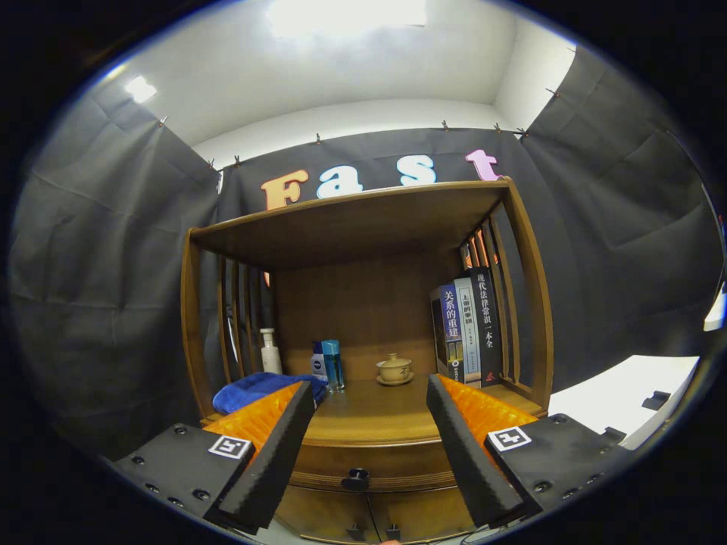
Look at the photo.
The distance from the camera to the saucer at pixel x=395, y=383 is 51.2 centimeters.
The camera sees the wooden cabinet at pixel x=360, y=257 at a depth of 67.1 centimeters.
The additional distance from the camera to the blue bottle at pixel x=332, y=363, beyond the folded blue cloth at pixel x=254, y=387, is 13.8 centimeters.
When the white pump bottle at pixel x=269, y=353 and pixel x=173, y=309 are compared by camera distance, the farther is pixel x=173, y=309.
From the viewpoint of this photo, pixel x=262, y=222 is 38.6 centimeters away.
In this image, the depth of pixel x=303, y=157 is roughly 131.8 centimeters.
